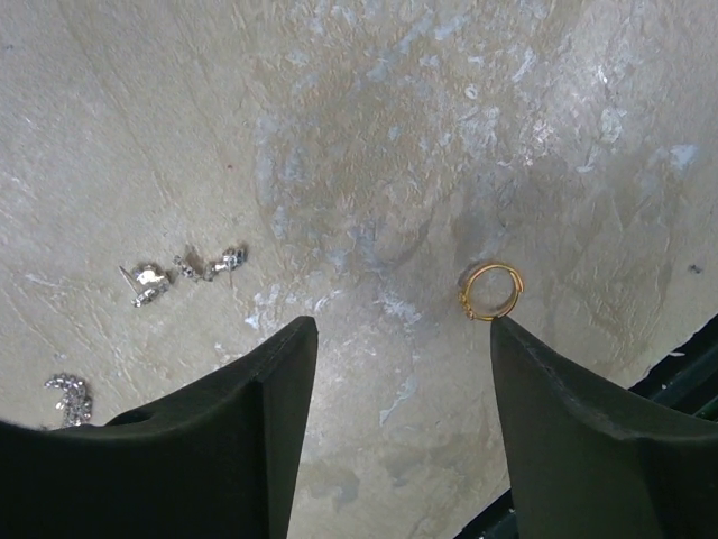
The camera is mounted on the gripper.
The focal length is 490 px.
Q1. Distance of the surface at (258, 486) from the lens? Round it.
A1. 9 cm

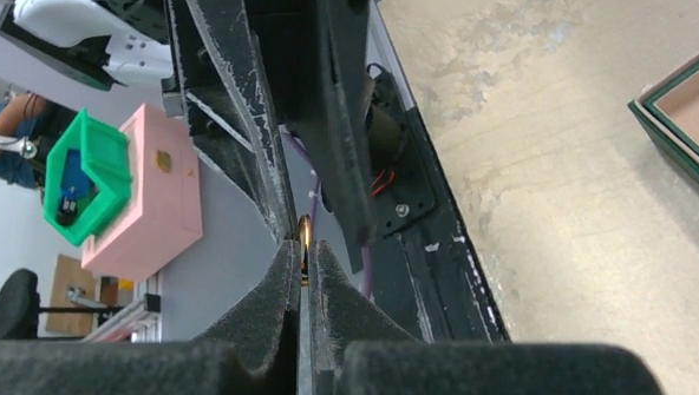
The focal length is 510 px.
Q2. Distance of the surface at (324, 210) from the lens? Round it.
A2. 60 cm

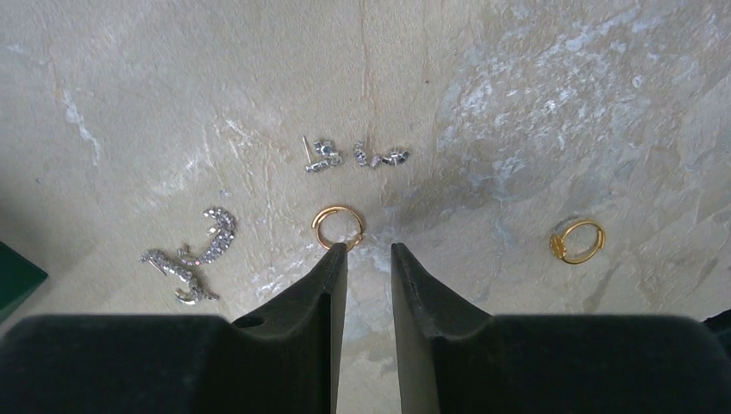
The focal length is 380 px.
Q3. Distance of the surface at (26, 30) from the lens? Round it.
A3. 14 cm

